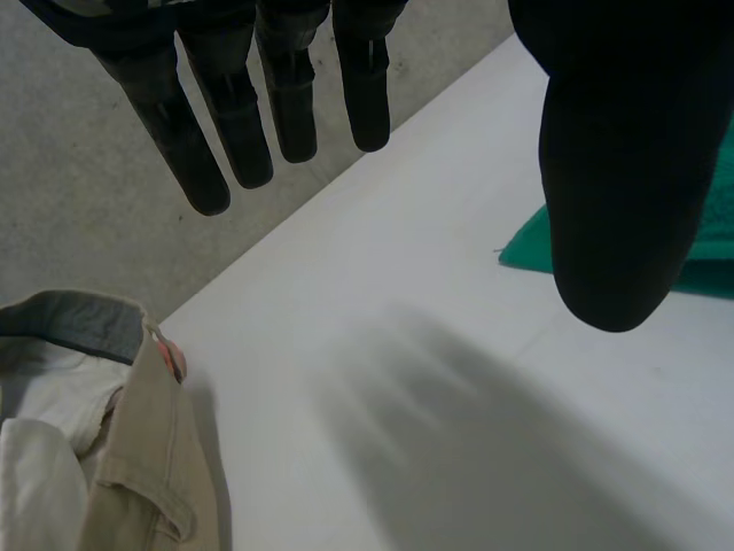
The point at (84, 419) or the point at (44, 467): which one is farther away from the camera? Farther: the point at (84, 419)
Which is closer to the camera if you compare the point at (120, 467) and the point at (287, 320)? The point at (120, 467) is closer.
Quick one: depth of the point at (170, 172)? Round it. It's roughly 0.63 meters from the lens.
